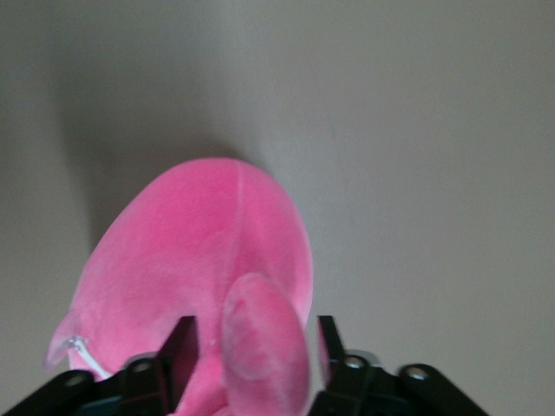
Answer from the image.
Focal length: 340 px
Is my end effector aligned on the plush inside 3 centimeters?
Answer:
No
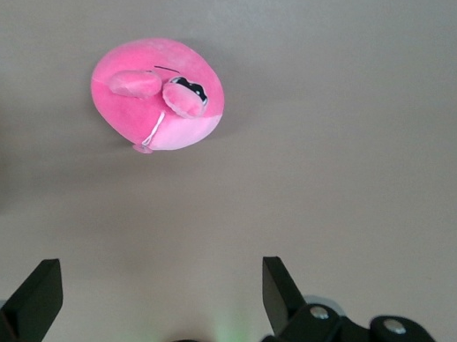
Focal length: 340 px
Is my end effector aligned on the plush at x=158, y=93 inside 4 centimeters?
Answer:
No
